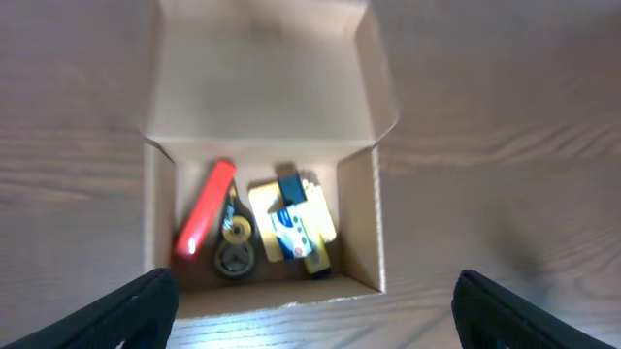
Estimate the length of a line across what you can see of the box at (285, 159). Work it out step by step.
Actual size ≈ 20.1 cm
Edges: (146, 159), (376, 159)
Size in pixels = 376 - 146 = 230 px
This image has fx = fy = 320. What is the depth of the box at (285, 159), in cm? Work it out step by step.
Distance from the camera = focal length · actual size / size in pixels = 320 · 20.1 / 230 = 28.0 cm
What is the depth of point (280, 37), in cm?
30.9
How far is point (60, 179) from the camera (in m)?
0.308
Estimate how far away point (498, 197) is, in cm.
44.4
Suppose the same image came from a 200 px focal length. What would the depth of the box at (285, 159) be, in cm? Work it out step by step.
Distance from the camera = focal length · actual size / size in pixels = 200 · 20.1 / 230 = 17.5 cm
